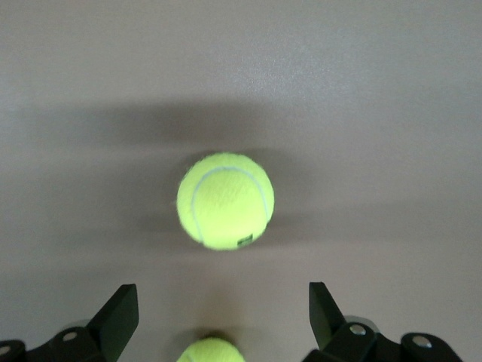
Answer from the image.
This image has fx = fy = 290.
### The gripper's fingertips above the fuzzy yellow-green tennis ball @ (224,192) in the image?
no

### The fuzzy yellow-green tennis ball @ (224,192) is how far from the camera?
0.183 m

